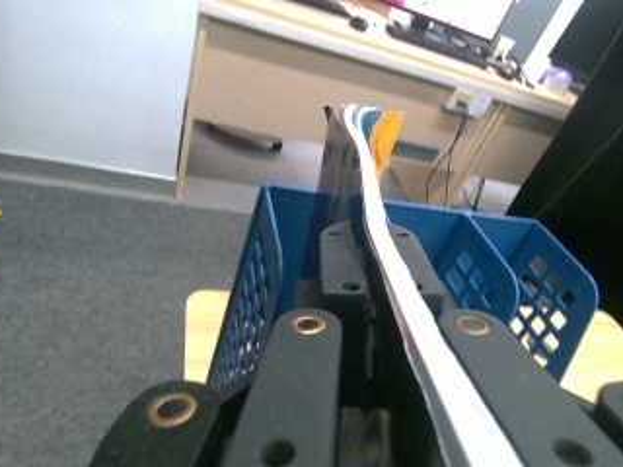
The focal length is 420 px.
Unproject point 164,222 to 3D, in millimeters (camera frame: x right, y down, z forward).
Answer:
(-518, -38, 1505)

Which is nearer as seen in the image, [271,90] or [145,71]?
[145,71]

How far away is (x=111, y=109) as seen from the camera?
4.565 ft

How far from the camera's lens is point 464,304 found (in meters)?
0.324

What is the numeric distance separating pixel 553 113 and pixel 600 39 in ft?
1.411

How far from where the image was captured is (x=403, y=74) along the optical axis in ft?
4.923

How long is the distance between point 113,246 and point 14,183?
0.424m

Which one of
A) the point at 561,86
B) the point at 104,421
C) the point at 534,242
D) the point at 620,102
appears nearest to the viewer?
the point at 534,242

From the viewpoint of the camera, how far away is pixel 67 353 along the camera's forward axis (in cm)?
104.5

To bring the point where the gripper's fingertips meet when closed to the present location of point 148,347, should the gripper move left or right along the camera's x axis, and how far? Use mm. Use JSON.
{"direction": "left", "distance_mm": 440}

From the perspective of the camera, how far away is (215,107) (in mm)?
1488

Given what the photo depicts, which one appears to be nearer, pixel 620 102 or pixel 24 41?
pixel 24 41

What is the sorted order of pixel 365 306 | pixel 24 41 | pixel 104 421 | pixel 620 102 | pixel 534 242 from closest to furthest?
1. pixel 365 306
2. pixel 534 242
3. pixel 104 421
4. pixel 24 41
5. pixel 620 102

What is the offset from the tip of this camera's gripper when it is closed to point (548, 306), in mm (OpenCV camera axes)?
(204, 60, 266)

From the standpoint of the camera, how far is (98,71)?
130.6 centimetres

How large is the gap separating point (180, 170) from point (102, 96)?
35.3 cm

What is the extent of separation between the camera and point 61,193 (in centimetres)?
145.8

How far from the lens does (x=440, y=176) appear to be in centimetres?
185.4

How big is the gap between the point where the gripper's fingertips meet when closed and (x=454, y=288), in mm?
246

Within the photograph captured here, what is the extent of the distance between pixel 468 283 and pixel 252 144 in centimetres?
191.6

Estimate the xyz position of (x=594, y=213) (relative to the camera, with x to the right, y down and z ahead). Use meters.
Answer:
(1.116, -0.080, 1.623)

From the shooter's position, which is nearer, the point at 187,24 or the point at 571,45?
the point at 187,24

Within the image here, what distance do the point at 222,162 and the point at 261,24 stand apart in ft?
2.454

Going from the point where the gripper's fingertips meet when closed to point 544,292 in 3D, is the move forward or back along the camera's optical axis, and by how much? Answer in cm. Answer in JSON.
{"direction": "forward", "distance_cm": 23.6}

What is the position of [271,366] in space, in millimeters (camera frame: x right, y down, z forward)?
(-6, 19, 62)

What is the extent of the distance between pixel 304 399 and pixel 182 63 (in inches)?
56.99

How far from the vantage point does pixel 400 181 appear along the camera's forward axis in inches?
90.43
